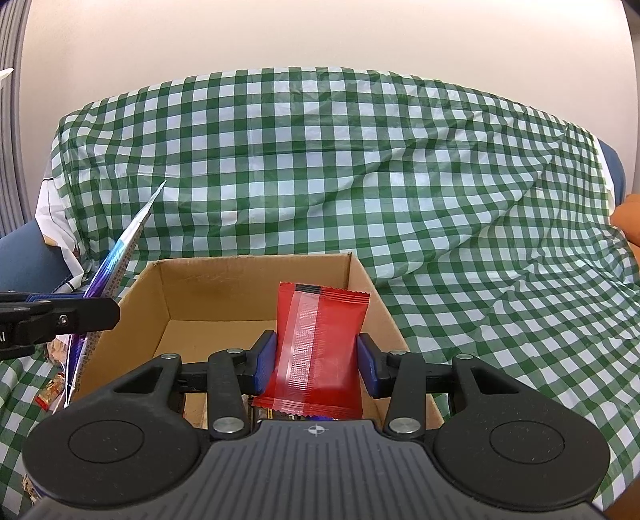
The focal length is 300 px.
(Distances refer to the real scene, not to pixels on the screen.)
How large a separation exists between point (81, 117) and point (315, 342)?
0.789 metres

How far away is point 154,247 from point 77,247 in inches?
7.48

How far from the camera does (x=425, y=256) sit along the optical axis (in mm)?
527

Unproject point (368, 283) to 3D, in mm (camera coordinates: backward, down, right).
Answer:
(-327, 16, 56)

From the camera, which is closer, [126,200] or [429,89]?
[126,200]

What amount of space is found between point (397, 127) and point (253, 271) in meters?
0.462

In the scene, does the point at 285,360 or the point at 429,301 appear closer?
the point at 285,360

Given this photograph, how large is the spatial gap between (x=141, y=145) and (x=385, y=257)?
583 mm

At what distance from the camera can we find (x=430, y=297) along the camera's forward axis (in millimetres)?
531

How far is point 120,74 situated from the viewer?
0.587m

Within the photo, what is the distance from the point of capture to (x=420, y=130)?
60.0 cm

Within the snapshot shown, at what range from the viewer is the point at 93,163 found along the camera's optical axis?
1.647ft

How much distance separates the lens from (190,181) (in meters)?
0.575

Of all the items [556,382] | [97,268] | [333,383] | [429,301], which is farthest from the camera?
[97,268]

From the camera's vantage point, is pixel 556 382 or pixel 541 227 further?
pixel 541 227

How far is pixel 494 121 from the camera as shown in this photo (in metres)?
0.614

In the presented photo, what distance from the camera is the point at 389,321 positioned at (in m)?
0.262

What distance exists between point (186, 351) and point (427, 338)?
13.75 inches

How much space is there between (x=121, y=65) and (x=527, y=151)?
1.184m

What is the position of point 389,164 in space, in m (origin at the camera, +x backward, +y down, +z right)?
(-0.609, -0.225, 0.156)

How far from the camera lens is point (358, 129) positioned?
23.35 inches

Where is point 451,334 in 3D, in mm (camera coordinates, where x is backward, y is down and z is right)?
(-434, 105, 212)

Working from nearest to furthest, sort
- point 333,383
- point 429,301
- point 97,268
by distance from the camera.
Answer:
point 333,383 → point 429,301 → point 97,268
